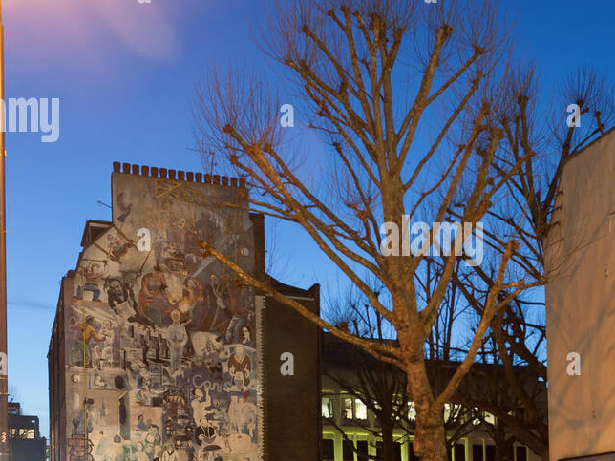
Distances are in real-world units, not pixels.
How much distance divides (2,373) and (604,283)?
1790cm

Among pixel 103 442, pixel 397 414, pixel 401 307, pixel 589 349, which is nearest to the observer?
pixel 401 307

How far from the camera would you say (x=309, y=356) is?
5434cm

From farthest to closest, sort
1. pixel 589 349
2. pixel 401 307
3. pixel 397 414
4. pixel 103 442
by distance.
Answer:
1. pixel 397 414
2. pixel 103 442
3. pixel 589 349
4. pixel 401 307

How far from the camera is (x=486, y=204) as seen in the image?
25.0m

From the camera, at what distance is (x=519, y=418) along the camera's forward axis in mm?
37974

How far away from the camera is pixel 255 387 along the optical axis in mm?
45716

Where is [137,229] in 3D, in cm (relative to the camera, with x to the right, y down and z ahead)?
(-682, -1, 4452)

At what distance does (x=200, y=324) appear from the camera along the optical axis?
45049mm

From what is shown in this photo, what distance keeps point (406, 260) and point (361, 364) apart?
111ft

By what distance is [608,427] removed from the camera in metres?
29.4

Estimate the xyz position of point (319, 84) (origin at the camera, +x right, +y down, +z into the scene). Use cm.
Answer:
(30, -338, 2512)

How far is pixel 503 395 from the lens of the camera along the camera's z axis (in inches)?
1549

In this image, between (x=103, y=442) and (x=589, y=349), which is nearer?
(x=589, y=349)

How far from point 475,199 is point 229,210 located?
22160 millimetres

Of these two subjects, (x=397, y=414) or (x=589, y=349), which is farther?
(x=397, y=414)

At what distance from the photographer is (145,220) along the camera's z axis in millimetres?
44665

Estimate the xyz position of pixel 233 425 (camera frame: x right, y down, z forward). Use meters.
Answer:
(-3.07, 8.13, 44.86)

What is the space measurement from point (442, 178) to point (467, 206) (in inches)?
36.3

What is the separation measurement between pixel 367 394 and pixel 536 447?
2158cm

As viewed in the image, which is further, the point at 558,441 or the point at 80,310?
the point at 80,310

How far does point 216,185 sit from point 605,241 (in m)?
14.1

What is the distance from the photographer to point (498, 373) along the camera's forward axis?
146ft
